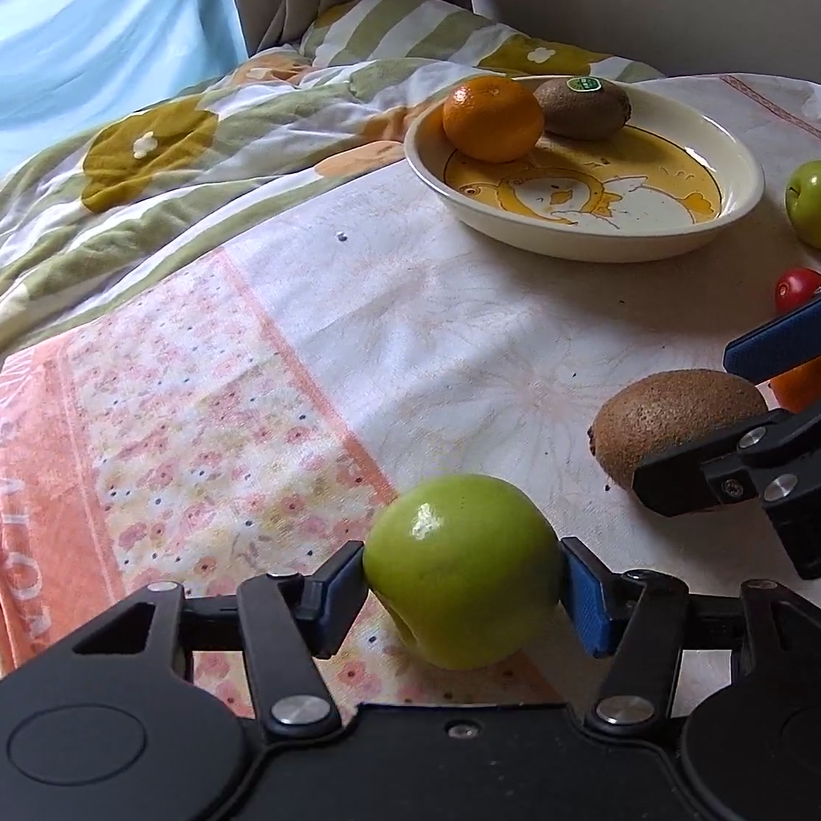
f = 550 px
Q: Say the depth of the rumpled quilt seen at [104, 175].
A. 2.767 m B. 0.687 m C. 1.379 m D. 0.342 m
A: B
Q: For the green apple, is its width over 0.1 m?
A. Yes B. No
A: B
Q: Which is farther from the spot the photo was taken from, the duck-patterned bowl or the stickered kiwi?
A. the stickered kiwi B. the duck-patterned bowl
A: A
